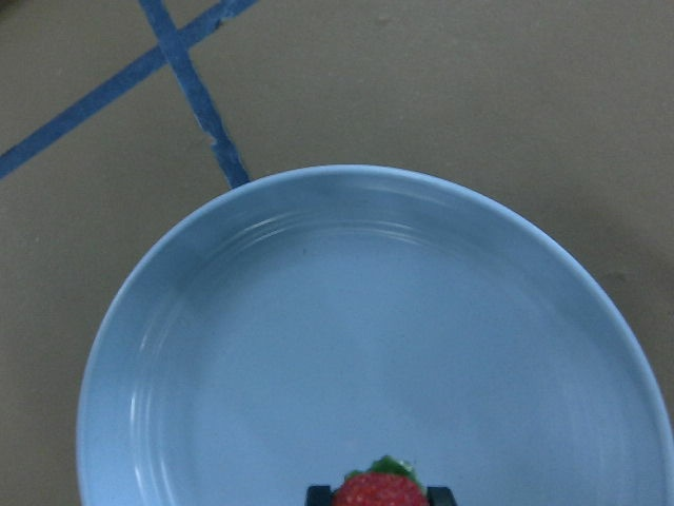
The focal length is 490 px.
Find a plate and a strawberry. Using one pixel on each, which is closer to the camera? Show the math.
Plate: at (338, 316), depth ≈ 18.3 cm
Strawberry: at (390, 484), depth ≈ 13.4 cm
Compare the depths: 13.4 < 18.3
Closer: strawberry
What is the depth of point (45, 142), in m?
0.22
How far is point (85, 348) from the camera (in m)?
0.21
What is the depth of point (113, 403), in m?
0.19
